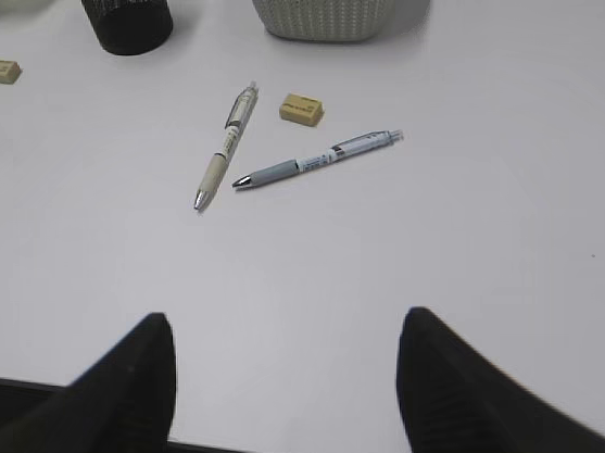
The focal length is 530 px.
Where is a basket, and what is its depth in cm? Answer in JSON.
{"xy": [318, 21], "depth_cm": 48.5}
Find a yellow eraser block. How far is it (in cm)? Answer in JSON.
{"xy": [299, 109], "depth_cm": 45.0}
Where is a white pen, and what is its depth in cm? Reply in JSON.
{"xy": [243, 105], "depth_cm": 46.5}
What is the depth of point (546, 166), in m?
0.407
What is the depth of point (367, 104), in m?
0.462
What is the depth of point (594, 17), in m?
0.494
